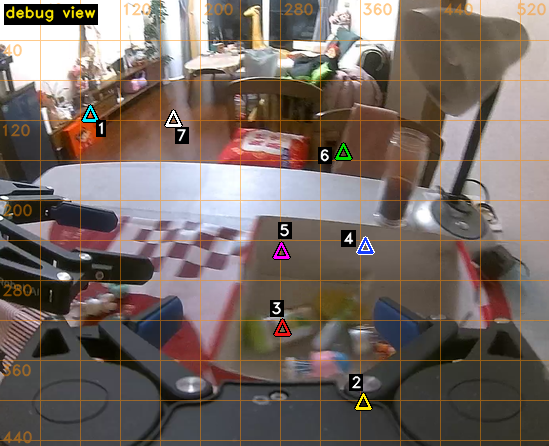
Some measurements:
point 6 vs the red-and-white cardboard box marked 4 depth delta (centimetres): 58.2
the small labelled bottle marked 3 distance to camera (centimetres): 31.2
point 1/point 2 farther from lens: point 1
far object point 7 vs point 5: point 7
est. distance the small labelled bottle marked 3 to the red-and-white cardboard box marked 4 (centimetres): 15.1
